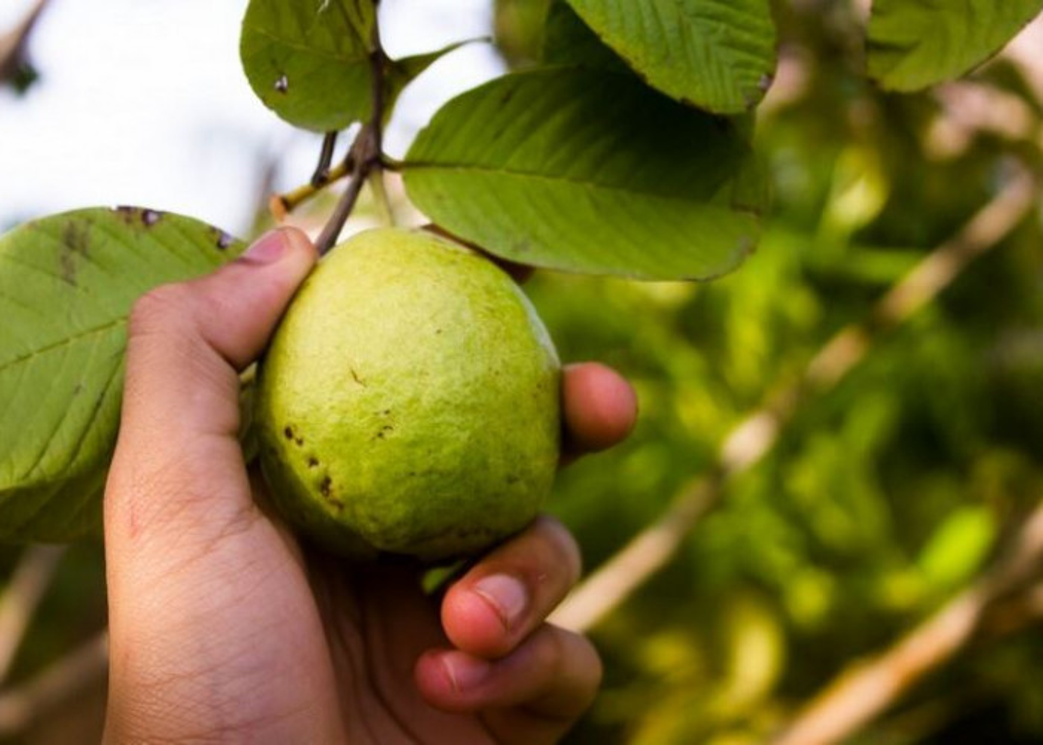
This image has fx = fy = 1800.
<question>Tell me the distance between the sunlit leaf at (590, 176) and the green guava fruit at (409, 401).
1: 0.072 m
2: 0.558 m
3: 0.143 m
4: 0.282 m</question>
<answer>1</answer>
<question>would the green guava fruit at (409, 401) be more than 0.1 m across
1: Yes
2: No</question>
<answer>2</answer>
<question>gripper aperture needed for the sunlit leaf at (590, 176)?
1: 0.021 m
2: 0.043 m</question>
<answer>2</answer>
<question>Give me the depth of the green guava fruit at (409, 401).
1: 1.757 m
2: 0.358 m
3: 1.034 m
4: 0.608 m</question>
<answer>2</answer>
